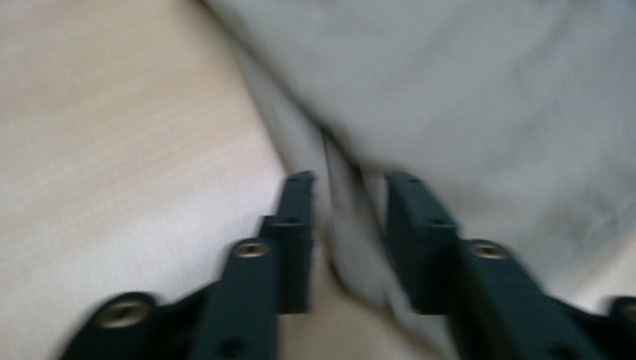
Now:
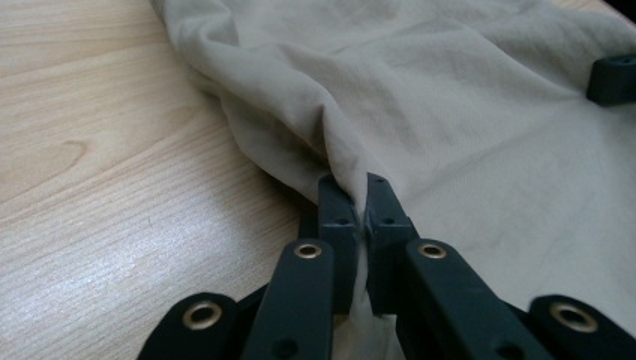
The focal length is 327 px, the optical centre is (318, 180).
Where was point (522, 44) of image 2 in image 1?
out of view
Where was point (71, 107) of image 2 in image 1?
out of view
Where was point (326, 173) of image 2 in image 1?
moved
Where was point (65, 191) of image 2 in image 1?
out of view
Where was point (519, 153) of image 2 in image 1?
out of view
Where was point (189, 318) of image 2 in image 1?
on the gripper
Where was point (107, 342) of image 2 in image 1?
[175, 57]
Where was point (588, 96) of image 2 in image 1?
out of view
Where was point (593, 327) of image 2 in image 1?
on the gripper
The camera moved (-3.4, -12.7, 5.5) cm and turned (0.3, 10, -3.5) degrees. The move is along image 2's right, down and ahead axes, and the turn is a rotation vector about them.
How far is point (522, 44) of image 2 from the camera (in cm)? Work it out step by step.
Match in image 1: out of view, so can't triangulate
Estimated depth: about 19.0 cm
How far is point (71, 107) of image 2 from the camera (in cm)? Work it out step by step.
Match in image 1: out of view, so can't triangulate
Estimated depth: about 14.7 cm
